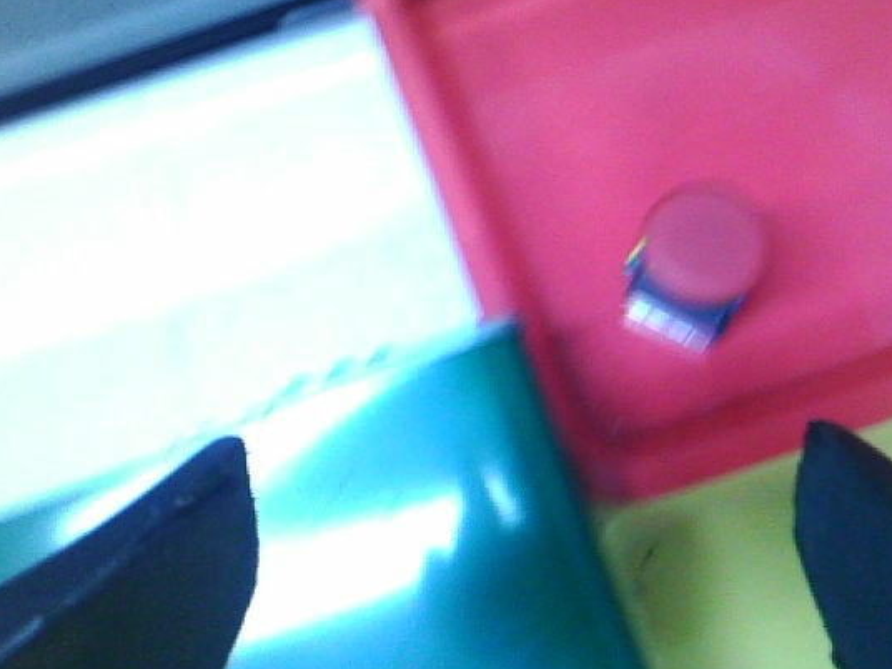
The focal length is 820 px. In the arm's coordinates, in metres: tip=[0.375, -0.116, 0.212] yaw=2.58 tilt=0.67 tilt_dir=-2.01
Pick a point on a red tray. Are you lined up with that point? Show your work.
Red tray: pixel (837, 54)
Spot straight below the gripper: (582, 512)
Error right in the picture ≈ 0.107 m
Error up in the picture ≈ 0.179 m
Picture right, in the arm's axes = (cos(yaw), sin(yaw)) = (cos(2.58), sin(2.58)) = (-0.846, 0.533)
Picture up, in the arm's axes = (-sin(yaw), cos(yaw)) = (-0.533, -0.846)
Move = error right · picture right + error up · picture up = 0.107 · (-0.846, 0.533) + 0.179 · (-0.533, -0.846) = (-0.186, -0.094) m
Target = tip + move = (0.375, -0.116) + (-0.186, -0.094) = (0.189, -0.210) m
Length of the move = √((-0.186)² + (-0.094)²) = 0.208 m
Lined up (within 0.02 m)? 0.208 ≥ 0.02, so no
